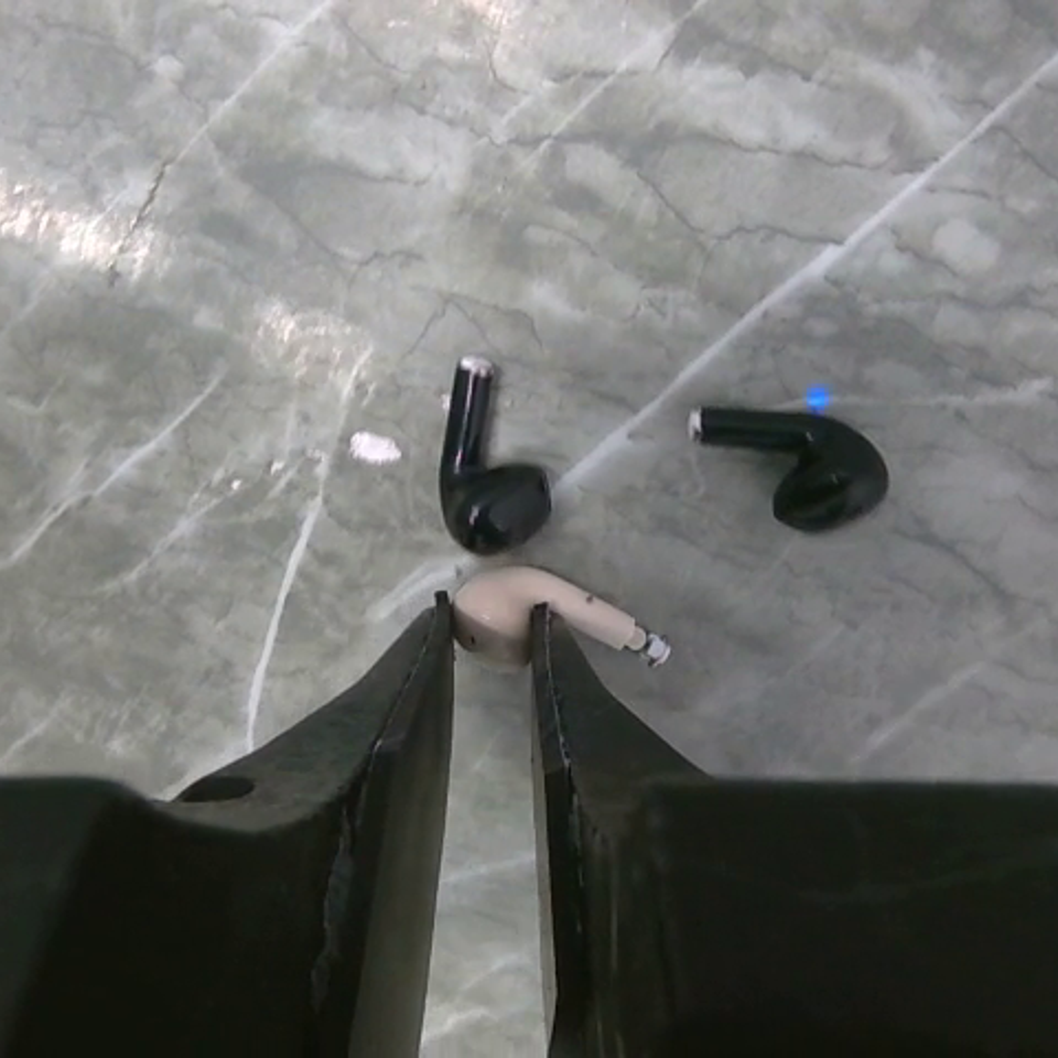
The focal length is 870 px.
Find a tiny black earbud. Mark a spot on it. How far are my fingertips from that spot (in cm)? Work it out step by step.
Where the fingertips would meet: pixel (492, 632), depth ≈ 14.9 cm
Tiny black earbud: pixel (494, 505), depth ≈ 14.2 cm
Ahead = object depth − fingertip depth = 14.2 − 14.9 = -0.7 cm
Right of the fingertips ≈ 0.1 cm
Down from the fingertips ≈ -2.2 cm
Straight-line distance = √(ahead² + right² + down²) = √((-0.7)² + 0.1² + (-2.2)²) = 2.3 cm
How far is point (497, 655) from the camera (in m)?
0.15
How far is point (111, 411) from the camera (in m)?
0.15
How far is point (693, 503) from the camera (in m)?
0.15
